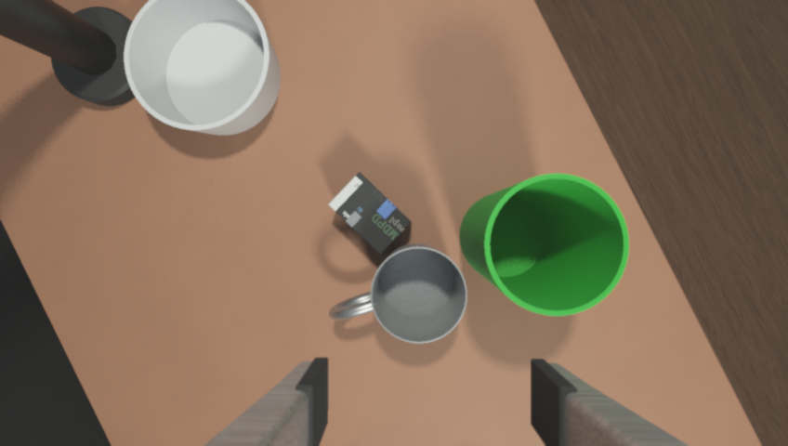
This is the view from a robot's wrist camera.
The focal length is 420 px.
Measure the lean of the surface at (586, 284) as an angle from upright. 1 degree
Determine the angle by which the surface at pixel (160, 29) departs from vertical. 7 degrees
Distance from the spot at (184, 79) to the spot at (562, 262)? 38.5cm
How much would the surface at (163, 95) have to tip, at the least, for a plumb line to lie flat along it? 7 degrees
